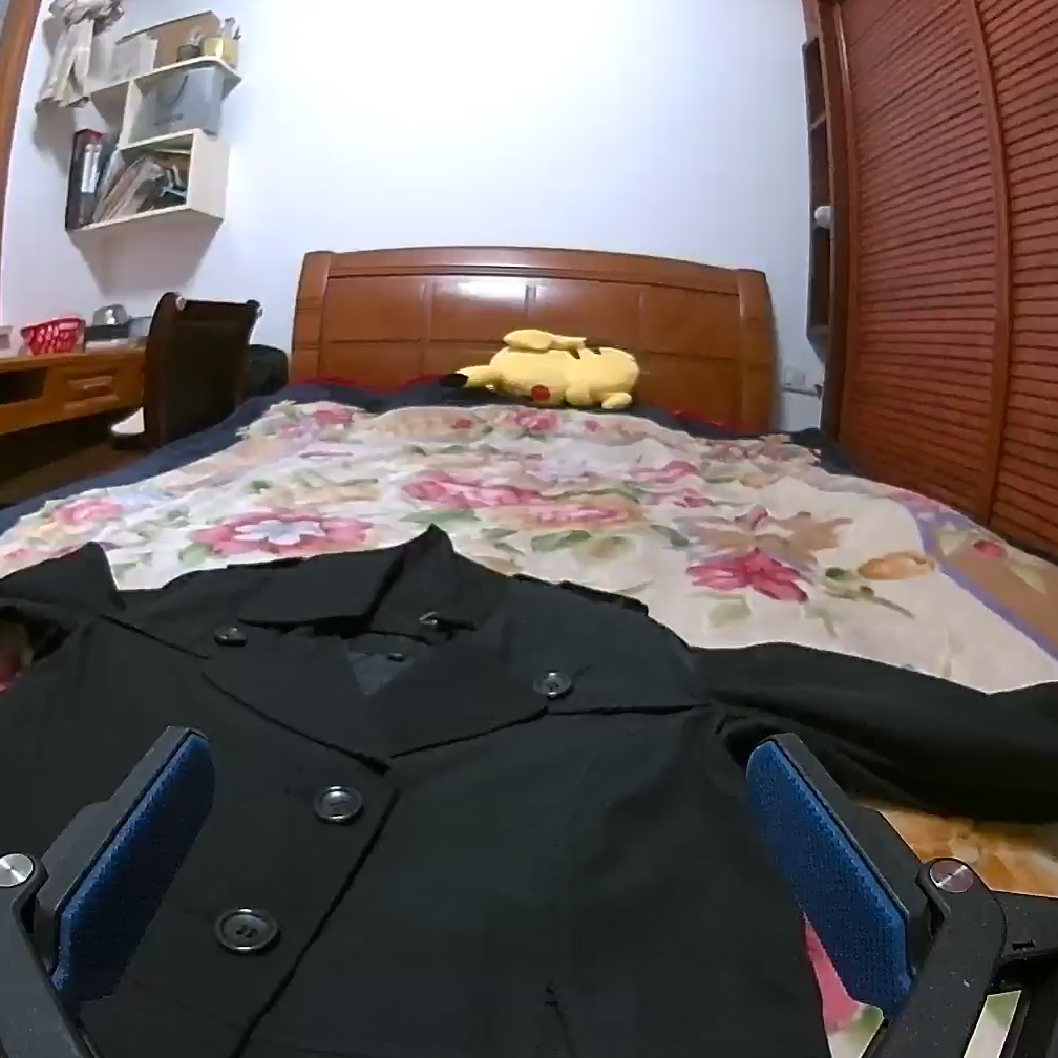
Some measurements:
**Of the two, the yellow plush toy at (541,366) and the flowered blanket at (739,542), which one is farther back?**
The yellow plush toy lies farther out.

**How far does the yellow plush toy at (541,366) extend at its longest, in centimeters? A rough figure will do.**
That's around 39 centimeters.

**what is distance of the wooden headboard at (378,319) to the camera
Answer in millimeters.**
Its depth is about 1883 millimeters.

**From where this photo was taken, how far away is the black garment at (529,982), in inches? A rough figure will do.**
About 7 inches from the camera.

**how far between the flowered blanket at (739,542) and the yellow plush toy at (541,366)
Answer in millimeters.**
Somewhere around 1038 millimeters.

